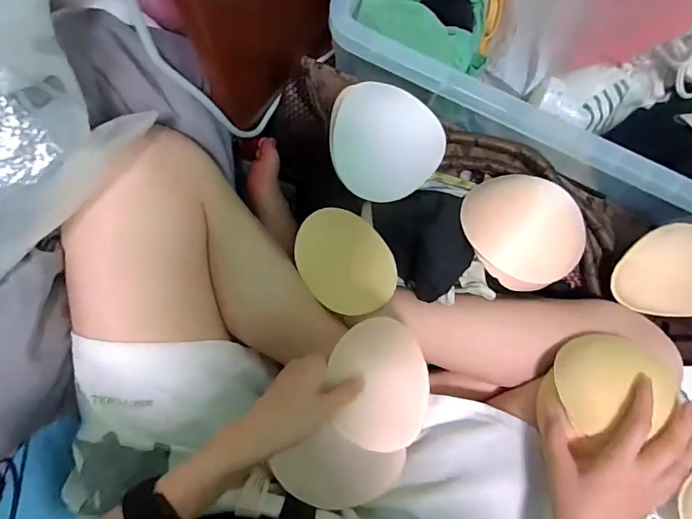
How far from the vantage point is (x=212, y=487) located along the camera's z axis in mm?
330

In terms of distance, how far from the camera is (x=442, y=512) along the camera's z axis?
43.6cm

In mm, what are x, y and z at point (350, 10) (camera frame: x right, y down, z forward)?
(5, -260, 447)

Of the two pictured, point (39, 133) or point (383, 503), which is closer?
point (39, 133)

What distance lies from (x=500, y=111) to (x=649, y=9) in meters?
0.27

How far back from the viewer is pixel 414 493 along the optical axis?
1.453 feet

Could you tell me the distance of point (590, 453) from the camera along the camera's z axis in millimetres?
386

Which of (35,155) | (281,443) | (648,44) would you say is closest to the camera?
(35,155)

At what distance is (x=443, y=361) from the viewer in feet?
1.67

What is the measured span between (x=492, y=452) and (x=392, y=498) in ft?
0.37

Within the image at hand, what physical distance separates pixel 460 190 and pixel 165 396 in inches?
14.80

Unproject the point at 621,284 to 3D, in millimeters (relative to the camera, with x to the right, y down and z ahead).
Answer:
(312, 28, 486)

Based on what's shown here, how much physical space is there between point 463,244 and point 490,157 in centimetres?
15.0

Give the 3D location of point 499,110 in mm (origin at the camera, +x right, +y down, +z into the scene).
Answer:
(165, -161, 461)

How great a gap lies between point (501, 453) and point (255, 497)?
25.0cm

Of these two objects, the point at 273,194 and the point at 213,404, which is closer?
the point at 213,404

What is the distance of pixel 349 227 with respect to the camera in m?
0.48

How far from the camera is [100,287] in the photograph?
0.36 metres

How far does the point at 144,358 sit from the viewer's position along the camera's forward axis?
0.38m

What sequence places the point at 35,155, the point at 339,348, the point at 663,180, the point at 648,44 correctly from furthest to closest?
1. the point at 648,44
2. the point at 663,180
3. the point at 339,348
4. the point at 35,155

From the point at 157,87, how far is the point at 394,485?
1.476ft

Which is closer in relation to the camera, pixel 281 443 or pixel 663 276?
pixel 281 443

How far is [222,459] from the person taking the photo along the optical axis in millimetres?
339
